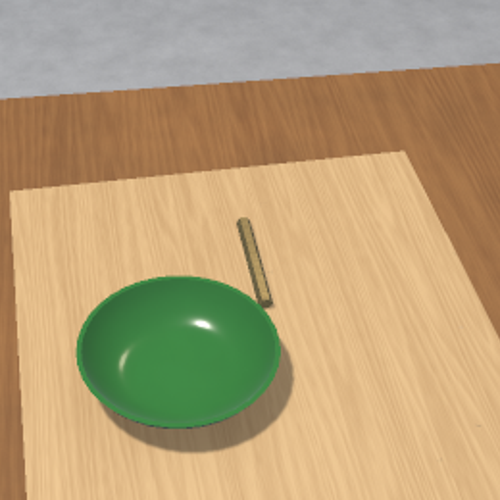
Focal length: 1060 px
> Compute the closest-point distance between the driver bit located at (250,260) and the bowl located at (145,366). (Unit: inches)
0.9
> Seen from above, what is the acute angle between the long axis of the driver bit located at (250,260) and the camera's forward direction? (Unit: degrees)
12
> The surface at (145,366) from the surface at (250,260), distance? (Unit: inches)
4.3
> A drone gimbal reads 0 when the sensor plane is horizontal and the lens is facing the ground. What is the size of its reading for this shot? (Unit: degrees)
48
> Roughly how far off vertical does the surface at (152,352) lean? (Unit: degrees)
90
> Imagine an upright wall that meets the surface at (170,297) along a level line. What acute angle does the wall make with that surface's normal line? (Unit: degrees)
49
